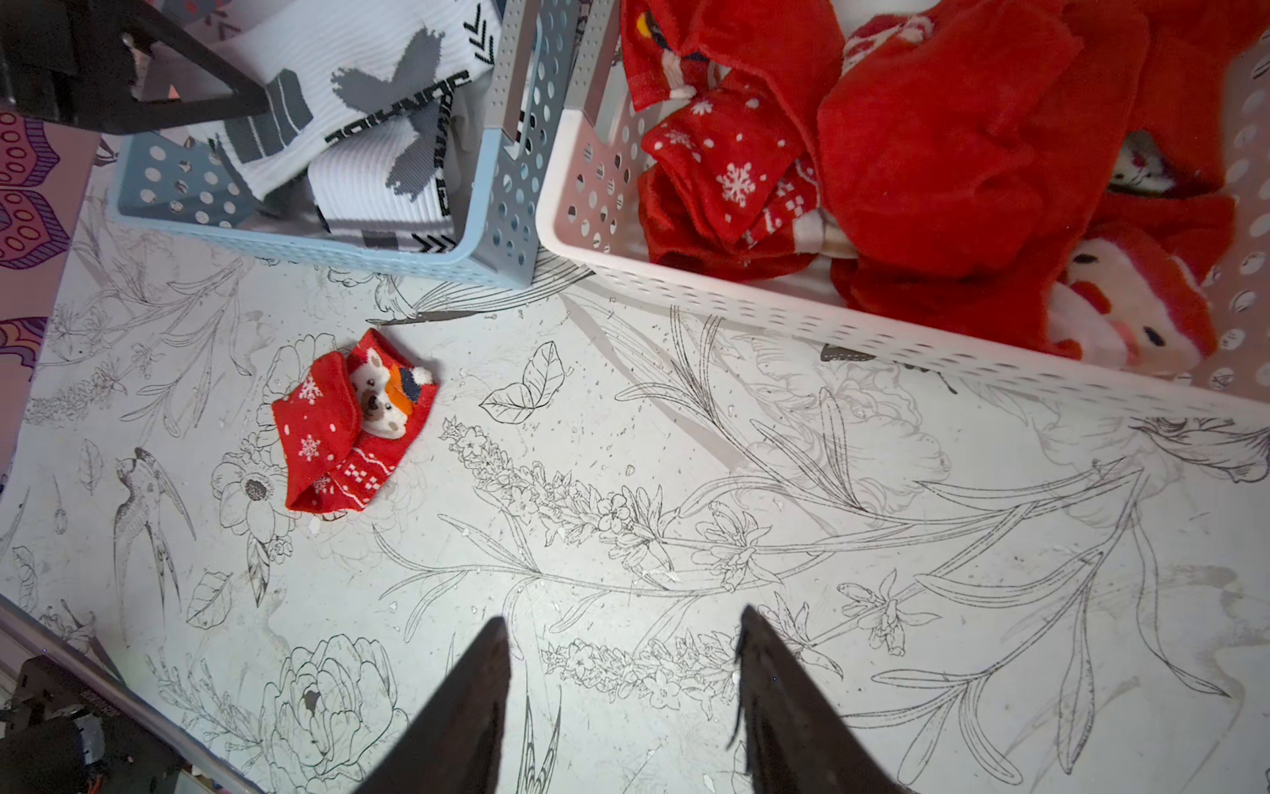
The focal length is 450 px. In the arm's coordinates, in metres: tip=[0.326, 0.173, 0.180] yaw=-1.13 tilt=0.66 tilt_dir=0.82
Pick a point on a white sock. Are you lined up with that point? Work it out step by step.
White sock: at (350, 64)
Going straight down, the gripper lands at: (708, 527)
Error right in the image ~ -0.192 m
Error up in the image ~ 0.249 m
Image right, in the arm's axes = (cos(yaw), sin(yaw)) = (cos(-1.13), sin(-1.13)) = (0.427, -0.904)
Image up, in the arm's axes = (-sin(yaw), cos(yaw)) = (0.904, 0.427)
Move = error right * image right + error up * image up = -0.192 * (0.427, -0.904) + 0.249 * (0.904, 0.427) = (0.143, 0.280) m
New position = tip + move = (0.326, 0.173) + (0.143, 0.280) = (0.469, 0.453) m
Length of the move = sqrt(0.143**2 + 0.280**2) = 0.314 m
Lined up (within 0.02 m)? 0.314 >= 0.02, so no
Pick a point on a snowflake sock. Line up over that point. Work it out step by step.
Snowflake sock: at (350, 428)
Going straight down, the gripper lands at: (708, 527)
Error right in the image ~ -0.232 m
Error up in the image ~ 0.054 m
Image right, in the arm's axes = (cos(yaw), sin(yaw)) = (cos(-1.13), sin(-1.13)) = (0.427, -0.904)
Image up, in the arm's axes = (-sin(yaw), cos(yaw)) = (0.904, 0.427)
Move = error right * image right + error up * image up = -0.232 * (0.427, -0.904) + 0.054 * (0.904, 0.427) = (-0.050, 0.233) m
New position = tip + move = (0.326, 0.173) + (-0.050, 0.233) = (0.276, 0.406) m
Length of the move = sqrt((-0.050)**2 + 0.233**2) = 0.238 m
Already lined up (within 0.02 m)? 0.238 >= 0.02, so no
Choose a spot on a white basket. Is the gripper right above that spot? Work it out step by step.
White basket: at (589, 216)
Going straight down, the gripper lands at: (708, 527)
Error right in the image ~ -0.051 m
Error up in the image ~ 0.154 m
Image right, in the arm's axes = (cos(yaw), sin(yaw)) = (cos(-1.13), sin(-1.13)) = (0.427, -0.904)
Image up, in the arm's axes = (-sin(yaw), cos(yaw)) = (0.904, 0.427)
Move = error right * image right + error up * image up = -0.051 * (0.427, -0.904) + 0.154 * (0.904, 0.427) = (0.117, 0.112) m
New position = tip + move = (0.326, 0.173) + (0.117, 0.112) = (0.443, 0.285) m
Length of the move = sqrt(0.117**2 + 0.112**2) = 0.162 m
Lined up (within 0.02 m)? 0.162 >= 0.02, so no
